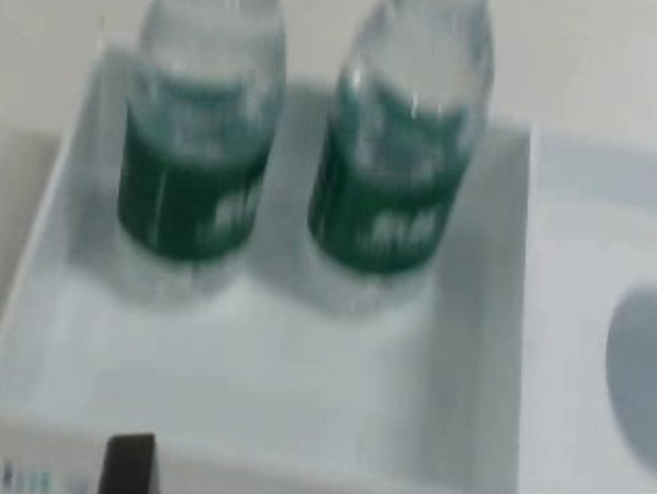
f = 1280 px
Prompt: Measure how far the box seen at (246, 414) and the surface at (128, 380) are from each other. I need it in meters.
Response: Roughly 0.054 meters.

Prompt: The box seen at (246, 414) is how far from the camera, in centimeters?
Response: I'd say 54.9 centimeters.

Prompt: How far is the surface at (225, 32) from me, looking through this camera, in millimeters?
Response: 473 millimeters from the camera.

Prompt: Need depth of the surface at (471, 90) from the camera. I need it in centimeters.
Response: I'd say 50.6 centimeters.

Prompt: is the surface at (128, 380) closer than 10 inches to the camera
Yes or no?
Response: no

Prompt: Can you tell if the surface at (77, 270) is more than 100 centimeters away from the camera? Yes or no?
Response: no

